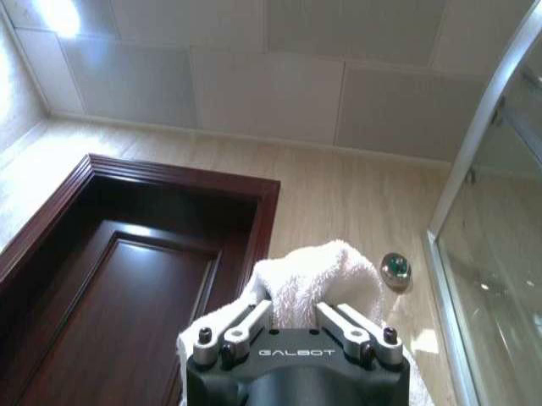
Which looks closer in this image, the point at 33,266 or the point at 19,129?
the point at 33,266

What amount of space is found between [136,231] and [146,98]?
48.8cm

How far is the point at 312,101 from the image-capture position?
3.766 feet

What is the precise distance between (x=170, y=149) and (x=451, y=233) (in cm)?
112.7

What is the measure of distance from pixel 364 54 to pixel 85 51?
3.913 feet

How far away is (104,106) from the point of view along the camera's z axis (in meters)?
1.337

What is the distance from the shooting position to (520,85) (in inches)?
26.61

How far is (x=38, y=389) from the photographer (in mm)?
796

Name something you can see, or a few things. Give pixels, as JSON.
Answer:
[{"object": "towel", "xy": [309, 283]}]

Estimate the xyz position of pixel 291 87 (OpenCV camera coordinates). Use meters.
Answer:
(0.080, -0.376, 1.133)

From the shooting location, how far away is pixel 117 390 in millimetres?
780

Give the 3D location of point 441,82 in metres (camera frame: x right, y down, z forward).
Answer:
(0.635, -0.356, 1.022)

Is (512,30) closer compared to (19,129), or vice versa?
(512,30)

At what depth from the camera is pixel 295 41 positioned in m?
1.044

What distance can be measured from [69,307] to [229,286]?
53.4 centimetres

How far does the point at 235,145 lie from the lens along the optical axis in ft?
4.139

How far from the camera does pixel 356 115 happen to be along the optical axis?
1.143 meters
